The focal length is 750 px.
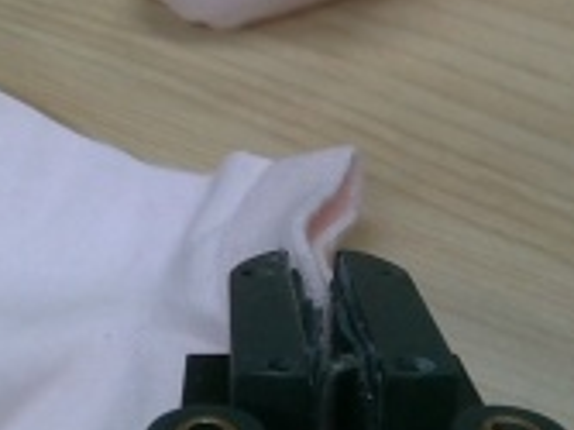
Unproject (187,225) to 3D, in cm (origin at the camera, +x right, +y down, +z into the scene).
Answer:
(-1.9, 0.2, 14.2)

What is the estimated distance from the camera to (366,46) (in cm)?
17.5

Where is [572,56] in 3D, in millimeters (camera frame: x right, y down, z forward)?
(59, -33, 162)

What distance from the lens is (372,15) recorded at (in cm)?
18.1

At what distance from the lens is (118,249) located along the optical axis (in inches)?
5.68

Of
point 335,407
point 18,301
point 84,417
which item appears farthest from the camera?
point 18,301

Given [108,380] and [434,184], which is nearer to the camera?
[108,380]

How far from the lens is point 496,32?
170mm

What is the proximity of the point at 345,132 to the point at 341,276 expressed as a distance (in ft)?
0.232

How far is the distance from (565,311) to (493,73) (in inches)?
2.26

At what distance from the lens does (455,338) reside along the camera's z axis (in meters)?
0.130

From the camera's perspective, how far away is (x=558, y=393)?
0.121m

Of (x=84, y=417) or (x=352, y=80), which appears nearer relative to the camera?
(x=84, y=417)

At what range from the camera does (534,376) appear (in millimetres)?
123

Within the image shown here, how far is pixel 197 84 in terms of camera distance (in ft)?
0.586

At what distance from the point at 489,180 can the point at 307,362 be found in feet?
0.270

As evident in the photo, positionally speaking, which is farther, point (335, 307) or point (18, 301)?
point (18, 301)

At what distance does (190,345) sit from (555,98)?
9.1 cm

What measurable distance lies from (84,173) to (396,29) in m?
0.078

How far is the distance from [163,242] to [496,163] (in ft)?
0.219

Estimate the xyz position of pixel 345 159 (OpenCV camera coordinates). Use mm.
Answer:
(9, -8, 118)

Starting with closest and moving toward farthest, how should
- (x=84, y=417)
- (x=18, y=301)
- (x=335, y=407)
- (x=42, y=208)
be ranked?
1. (x=335, y=407)
2. (x=84, y=417)
3. (x=18, y=301)
4. (x=42, y=208)

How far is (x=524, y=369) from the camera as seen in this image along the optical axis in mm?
124
